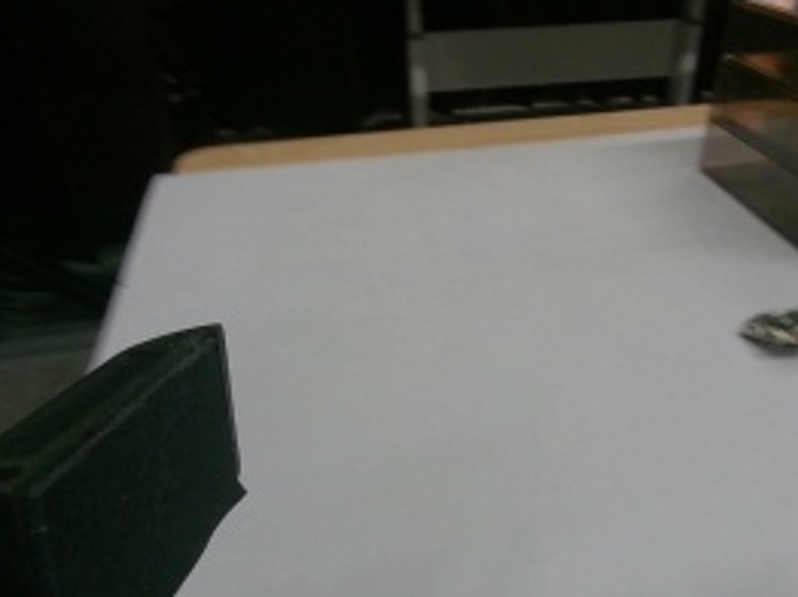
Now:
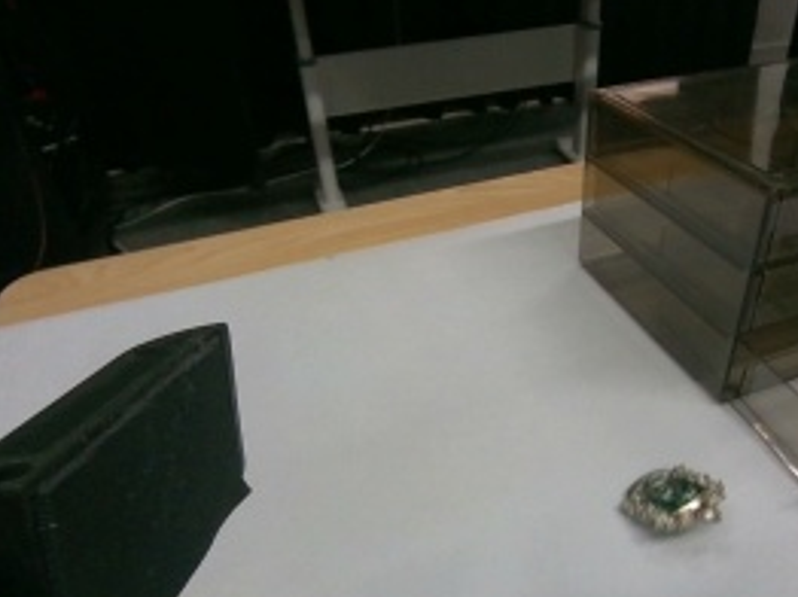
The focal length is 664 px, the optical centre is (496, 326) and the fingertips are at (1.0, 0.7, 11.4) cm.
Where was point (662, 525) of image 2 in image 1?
[780, 339]
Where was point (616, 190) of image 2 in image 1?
[744, 91]
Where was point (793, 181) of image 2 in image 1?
out of view
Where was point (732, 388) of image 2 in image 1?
out of view
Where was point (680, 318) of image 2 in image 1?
out of view
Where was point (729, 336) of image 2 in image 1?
out of view
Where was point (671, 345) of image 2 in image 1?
[787, 230]
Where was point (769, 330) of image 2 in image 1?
out of view
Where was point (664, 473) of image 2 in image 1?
[782, 310]
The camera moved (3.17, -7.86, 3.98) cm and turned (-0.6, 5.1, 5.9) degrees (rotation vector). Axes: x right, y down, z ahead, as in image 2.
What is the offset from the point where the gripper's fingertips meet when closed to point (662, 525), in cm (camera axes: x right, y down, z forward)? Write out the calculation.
In image 1: (780, 339)
Lens distortion: small
Without the rotation = (780, 339) rotated by (0.6, -5.1, -5.9) degrees = (712, 306)
Disparity in y = 306 - 525 = -219 px
Pixels from centre = 306 - 326 = -20 px
Depth = (focal length · move down - pixels from centre · move ahead) / disparity = (664 · (-7.86) - (-20) · 3.98) / (-219) = (-5219.04 - (-79.6)) / (-219) = -5139.44 / (-219) = 23.5 cm
Right of the camera = (x - centre x) · depth / focal length = (662 - 496) · 23.5 / 664 = 5.9 cm
Down from the camera = (y - centre y) · depth / focal length = (525 - 326) · 23.5 / 664 = 7.0 cm
From the fingertips = (right, down, depth) - fingertips = (5.9, 7.0, 23.5) - (1.0, 0.7, 11.4) = (4.9, 6.3, 12.1) cm
Between the fingers? no
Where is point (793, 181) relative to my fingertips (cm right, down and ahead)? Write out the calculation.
In image 1: out of view, so can't triangulate
Estimated depth ≈ 24.2 cm
Right of the camera = (x - centre x) · depth / focal length = (793 - 496) · 24.2 / 664 = 10.8 cm
Down from the camera = (y - centre y) · depth / focal length = (181 - 326) · 24.2 / 664 = -5.3 cm
From the fingertips = (right, down, depth) - fingertips = (10.8, -5.3, 24.2) - (1.0, 0.7, 11.4) = (9.8, -6.0, 12.8) cm
Between the fingers? no
